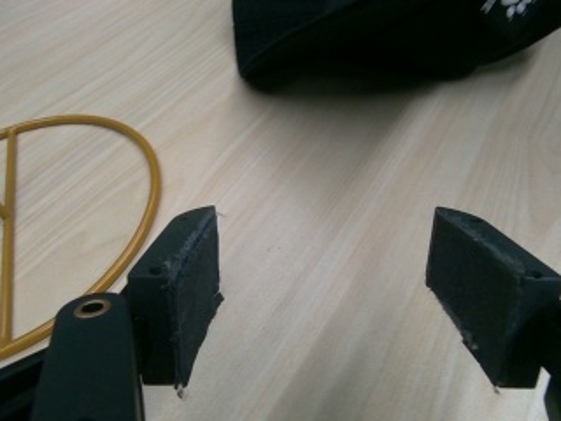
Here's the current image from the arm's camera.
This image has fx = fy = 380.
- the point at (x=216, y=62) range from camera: 0.275 m.
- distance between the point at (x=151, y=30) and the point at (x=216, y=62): 0.081 m.
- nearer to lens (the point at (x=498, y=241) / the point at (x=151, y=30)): The point at (x=498, y=241).
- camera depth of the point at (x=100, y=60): 0.292 m.
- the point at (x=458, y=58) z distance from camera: 0.228 m.
